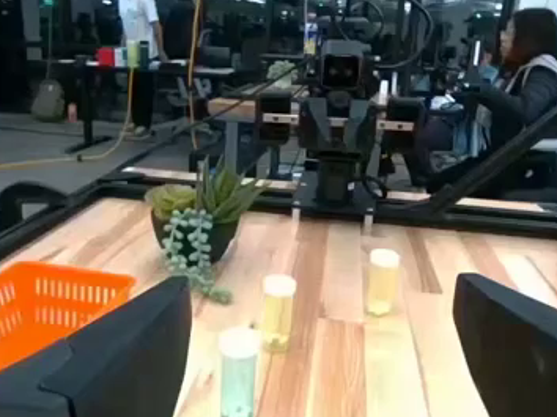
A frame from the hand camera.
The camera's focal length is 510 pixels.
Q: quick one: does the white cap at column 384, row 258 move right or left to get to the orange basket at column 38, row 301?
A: left
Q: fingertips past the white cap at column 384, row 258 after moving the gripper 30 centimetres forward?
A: No.
